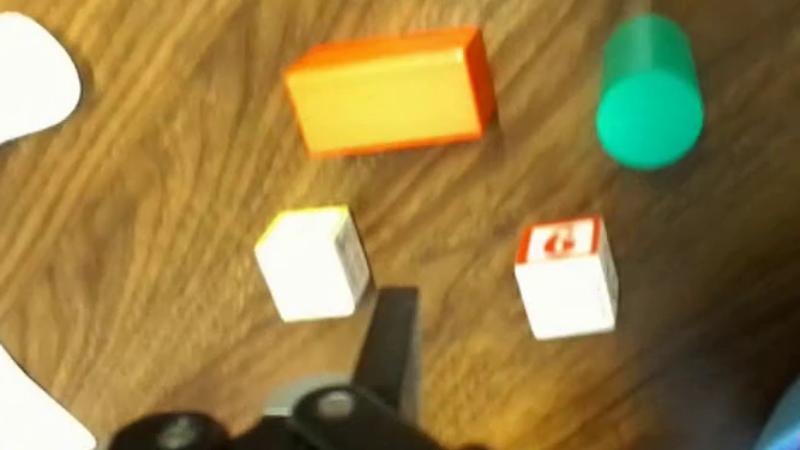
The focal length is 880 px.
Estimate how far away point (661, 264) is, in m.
0.328
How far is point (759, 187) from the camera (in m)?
0.307
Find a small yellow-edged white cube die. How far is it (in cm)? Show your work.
Pixel: (313, 267)
Edges: (296, 209), (328, 318)
Span in pixels = sqrt((328 - 296)^2 + (318 - 209)^2) = 114 px
Real span: about 4.4 cm
Depth = focal length * real span / span in pixels = 880 * 4.4 / 114 = 34.0 cm
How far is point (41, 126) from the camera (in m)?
0.329
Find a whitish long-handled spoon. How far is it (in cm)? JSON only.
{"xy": [20, 79], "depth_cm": 31.8}
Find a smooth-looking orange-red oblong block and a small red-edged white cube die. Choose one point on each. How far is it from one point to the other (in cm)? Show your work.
Smooth-looking orange-red oblong block: at (386, 99), depth: about 27.8 cm
Small red-edged white cube die: at (566, 288), depth: about 30.3 cm
Difference across the image: about 8.5 cm
Depth difference = 30.3 - 27.8 = 2.5 cm
Total distance = sqrt(difference across the image^2 + depth difference^2) = sqrt(8.5^2 + 2.5^2) = 8.9 cm
